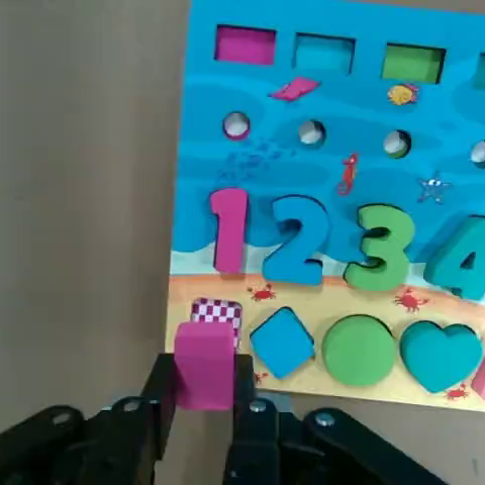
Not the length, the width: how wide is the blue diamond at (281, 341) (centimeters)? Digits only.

2.6

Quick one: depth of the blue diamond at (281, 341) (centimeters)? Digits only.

17.7

